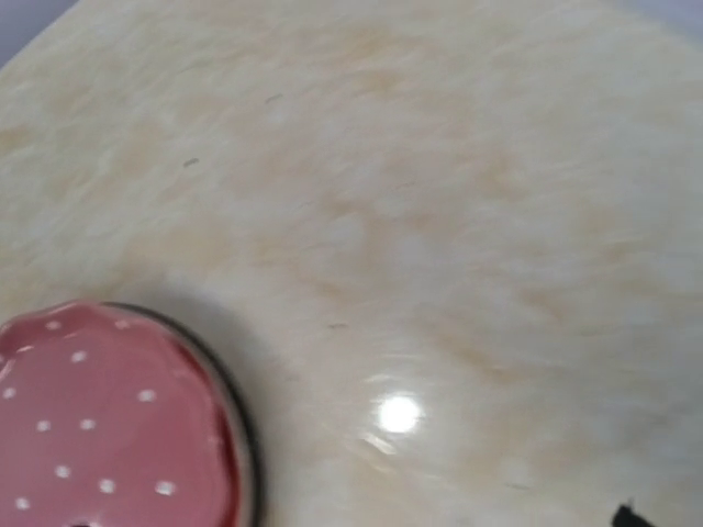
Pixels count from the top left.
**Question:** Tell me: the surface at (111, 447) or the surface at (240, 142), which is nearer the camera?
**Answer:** surface at (111, 447)

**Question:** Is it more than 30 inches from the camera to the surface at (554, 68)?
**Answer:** no

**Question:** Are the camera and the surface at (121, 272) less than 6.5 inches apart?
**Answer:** no

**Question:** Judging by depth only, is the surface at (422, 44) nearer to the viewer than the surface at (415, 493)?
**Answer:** no

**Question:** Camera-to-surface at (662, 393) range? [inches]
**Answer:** 11.5

